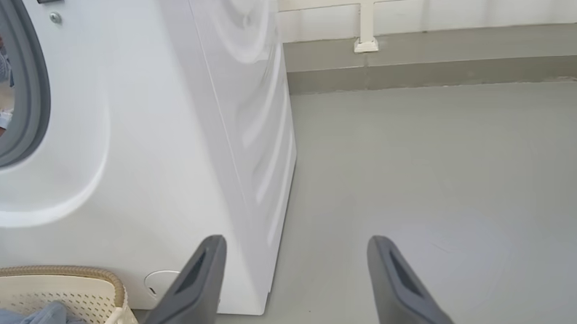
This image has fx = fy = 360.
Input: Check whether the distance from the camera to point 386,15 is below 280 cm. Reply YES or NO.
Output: YES.
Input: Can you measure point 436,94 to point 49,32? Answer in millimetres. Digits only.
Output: 893
